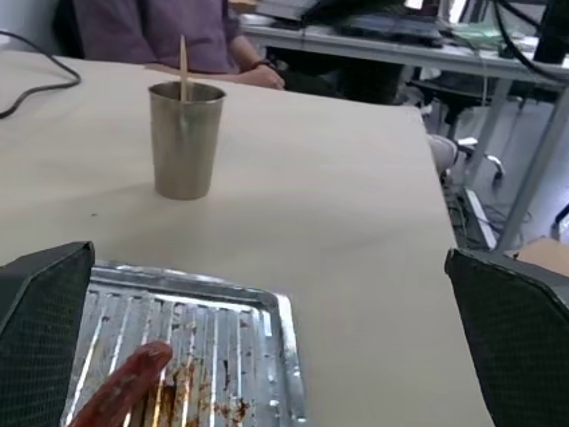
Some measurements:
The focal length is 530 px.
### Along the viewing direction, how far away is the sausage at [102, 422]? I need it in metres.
Close to 0.221 metres.

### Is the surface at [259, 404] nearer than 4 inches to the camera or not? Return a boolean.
False

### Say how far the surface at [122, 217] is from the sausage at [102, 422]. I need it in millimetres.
My estimate is 226 millimetres.

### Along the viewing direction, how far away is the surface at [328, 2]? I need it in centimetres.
Its depth is about 42.8 centimetres.

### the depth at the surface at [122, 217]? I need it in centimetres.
Somewhere near 42.2 centimetres.

